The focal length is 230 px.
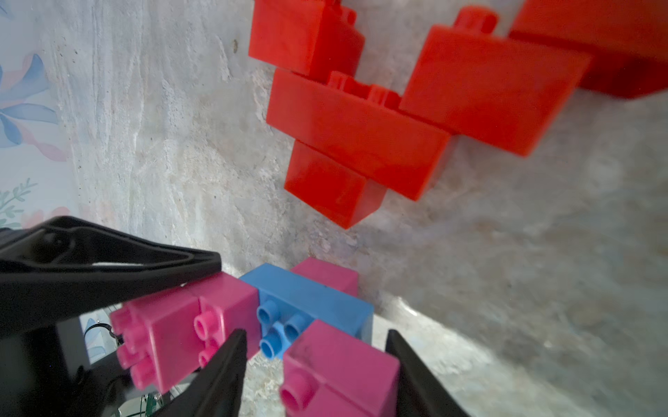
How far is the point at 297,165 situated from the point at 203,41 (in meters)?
0.125

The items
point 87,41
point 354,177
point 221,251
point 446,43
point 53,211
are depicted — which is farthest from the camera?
point 53,211

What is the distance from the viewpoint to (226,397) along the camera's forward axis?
81 mm

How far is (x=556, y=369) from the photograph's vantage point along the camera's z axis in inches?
3.20

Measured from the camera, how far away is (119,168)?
288 mm

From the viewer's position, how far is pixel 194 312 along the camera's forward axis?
10.3 cm

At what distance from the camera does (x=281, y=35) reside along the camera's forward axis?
0.267 feet

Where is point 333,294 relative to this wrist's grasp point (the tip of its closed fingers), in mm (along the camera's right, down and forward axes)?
(5, -17, 3)

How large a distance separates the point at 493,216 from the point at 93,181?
0.504 meters

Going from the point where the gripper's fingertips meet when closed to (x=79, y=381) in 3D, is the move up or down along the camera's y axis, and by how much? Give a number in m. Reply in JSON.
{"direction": "down", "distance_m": 0.036}

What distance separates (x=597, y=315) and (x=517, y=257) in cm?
2.5

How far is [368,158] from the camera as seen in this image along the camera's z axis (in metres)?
0.072

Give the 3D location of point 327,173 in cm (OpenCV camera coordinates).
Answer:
(0.2, -1.2, 8.2)

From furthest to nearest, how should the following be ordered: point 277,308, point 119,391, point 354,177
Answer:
point 119,391
point 277,308
point 354,177

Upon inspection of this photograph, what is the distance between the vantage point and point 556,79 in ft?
0.154

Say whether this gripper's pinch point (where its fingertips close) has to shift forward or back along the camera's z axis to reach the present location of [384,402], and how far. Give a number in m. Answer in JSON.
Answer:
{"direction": "back", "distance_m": 0.034}

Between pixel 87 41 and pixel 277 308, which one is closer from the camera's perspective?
pixel 277 308

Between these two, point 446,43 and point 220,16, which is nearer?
point 446,43

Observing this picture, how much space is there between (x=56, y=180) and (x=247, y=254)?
58.4cm

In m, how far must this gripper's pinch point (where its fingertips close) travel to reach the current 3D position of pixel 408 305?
0.043

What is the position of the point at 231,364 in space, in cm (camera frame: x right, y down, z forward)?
(-3.1, 5.1, 8.2)

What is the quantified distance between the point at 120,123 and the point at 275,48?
270mm

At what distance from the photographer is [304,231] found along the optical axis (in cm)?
13.5

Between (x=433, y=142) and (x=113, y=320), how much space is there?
13.7 cm

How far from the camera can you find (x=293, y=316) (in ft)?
0.304

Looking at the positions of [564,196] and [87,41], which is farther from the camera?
[87,41]

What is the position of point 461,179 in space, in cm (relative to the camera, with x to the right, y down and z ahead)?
(5.2, -1.0, 8.6)
